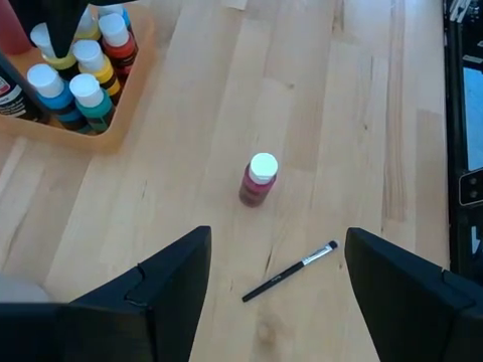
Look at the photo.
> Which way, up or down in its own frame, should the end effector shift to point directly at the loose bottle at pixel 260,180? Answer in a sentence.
In the end effector's frame, pointing straight at the loose bottle at pixel 260,180 requires the gripper to move down.
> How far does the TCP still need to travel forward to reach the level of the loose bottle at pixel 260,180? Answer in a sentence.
The approach-axis offset between the TCP and the loose bottle at pixel 260,180 is 20.8 cm.
